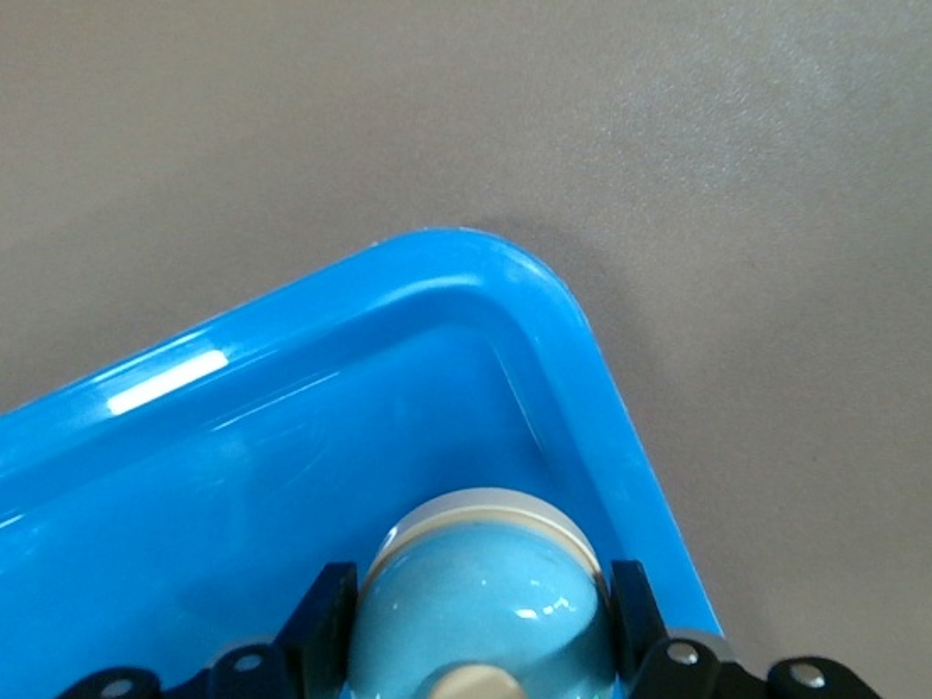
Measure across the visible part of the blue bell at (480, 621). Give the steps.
Actual span ≈ 5.3 cm
Opposite edges: (356, 621), (609, 621)
Span in the image = 609 - 356 = 253 px
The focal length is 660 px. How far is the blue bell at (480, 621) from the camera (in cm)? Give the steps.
Distance from the camera = focal length * actual span / span in the image = 660 * 5.3 / 253 = 13.8 cm
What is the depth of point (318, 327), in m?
0.153
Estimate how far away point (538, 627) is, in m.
0.127
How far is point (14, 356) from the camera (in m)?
0.184
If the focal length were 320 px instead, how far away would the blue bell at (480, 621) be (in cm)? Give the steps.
Distance from the camera = focal length * actual span / span in the image = 320 * 5.3 / 253 = 6.7 cm
